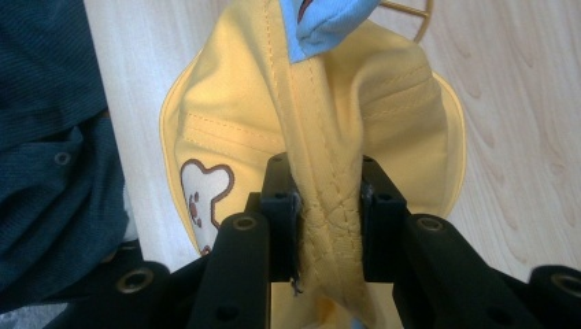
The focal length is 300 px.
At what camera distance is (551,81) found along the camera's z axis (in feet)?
0.99

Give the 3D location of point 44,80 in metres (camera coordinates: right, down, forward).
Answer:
(-0.247, -0.084, 0.297)

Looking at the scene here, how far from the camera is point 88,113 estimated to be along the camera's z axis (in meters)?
0.32

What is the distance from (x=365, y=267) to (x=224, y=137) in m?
0.08

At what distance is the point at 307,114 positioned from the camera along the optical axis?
0.282ft

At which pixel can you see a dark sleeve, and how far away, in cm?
[55,158], 27.1 cm

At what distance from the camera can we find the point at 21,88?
28.4 centimetres

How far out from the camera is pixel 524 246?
29.1cm

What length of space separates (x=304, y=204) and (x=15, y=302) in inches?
16.98

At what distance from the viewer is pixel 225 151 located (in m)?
0.13

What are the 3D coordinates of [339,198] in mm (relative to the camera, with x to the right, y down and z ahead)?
(14, 10, 85)

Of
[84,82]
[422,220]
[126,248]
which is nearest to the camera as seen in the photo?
[422,220]

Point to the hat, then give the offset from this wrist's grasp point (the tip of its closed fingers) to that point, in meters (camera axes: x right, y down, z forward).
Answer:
(322, 129), offset (0.001, -0.016, -0.027)

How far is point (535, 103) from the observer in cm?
29.8

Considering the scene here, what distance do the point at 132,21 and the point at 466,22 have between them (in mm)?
328

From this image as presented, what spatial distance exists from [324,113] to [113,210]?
1.041ft

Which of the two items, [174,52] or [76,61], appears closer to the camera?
[174,52]

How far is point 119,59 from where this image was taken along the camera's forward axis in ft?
0.91

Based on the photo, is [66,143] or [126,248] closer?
[66,143]
